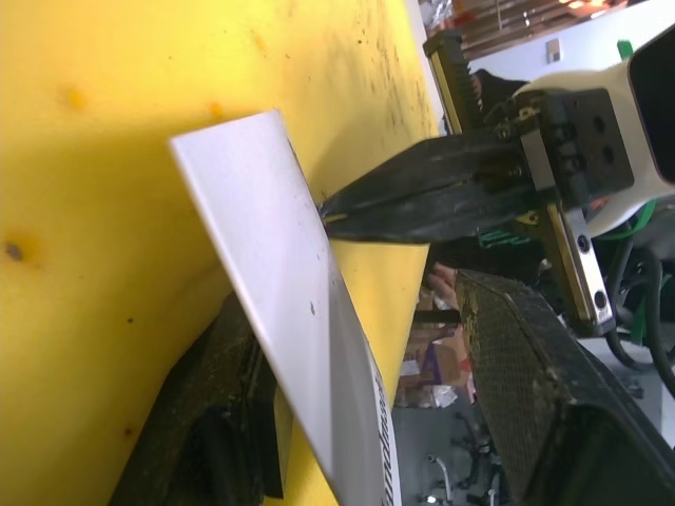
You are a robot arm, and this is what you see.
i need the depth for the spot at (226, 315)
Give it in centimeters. I'd estimate 7.5cm.
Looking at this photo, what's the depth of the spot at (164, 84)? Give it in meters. Roughly 0.077m from the viewpoint.
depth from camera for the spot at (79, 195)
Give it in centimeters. It's about 6.1cm away.
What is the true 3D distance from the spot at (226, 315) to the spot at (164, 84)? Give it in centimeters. About 4.4cm, straight-line.
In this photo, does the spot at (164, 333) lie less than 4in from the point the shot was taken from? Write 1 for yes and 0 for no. 1
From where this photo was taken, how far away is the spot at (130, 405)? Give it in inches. It's roughly 2.5in from the lens.
